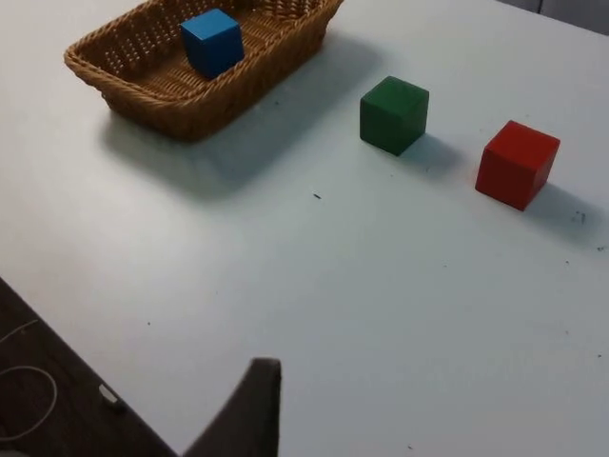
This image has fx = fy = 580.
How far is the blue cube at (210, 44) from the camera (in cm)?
69.8
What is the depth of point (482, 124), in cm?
62.4
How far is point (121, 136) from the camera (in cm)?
64.4
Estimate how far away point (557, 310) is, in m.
0.468
